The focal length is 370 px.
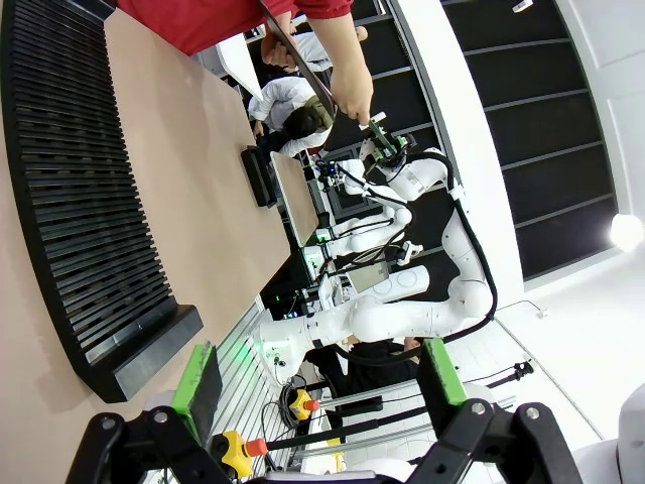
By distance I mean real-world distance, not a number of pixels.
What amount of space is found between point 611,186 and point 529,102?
205.7cm

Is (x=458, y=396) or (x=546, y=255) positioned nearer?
(x=458, y=396)

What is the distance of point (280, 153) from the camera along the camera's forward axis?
2.315 metres

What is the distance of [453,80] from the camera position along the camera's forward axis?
4.377 m

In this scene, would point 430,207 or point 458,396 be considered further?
point 430,207

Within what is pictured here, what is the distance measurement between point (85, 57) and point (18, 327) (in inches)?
12.17

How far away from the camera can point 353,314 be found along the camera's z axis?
3.536 ft

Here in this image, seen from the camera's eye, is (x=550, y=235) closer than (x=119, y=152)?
No

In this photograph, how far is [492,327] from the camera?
4665 millimetres

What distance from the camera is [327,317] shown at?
1.113 meters

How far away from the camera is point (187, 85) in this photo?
0.696 meters

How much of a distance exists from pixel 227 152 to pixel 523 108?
5.164 metres

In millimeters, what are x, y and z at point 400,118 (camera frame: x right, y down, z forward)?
(1104, -1816, 4849)

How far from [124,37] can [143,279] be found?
403mm

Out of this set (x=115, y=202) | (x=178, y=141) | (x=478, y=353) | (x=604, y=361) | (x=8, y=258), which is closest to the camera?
(x=8, y=258)

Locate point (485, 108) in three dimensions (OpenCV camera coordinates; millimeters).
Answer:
(2307, -1967, 4561)

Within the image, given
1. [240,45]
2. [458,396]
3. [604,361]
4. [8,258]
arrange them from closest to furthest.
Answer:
[458,396] < [8,258] < [240,45] < [604,361]

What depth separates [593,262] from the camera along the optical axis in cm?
482.6

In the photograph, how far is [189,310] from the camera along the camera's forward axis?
1.330ft

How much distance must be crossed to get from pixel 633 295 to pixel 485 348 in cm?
223.2

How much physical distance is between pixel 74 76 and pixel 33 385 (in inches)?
12.32

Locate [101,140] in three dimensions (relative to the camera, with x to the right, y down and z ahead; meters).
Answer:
(-0.244, -0.118, 0.341)

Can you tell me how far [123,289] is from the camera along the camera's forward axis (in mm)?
322
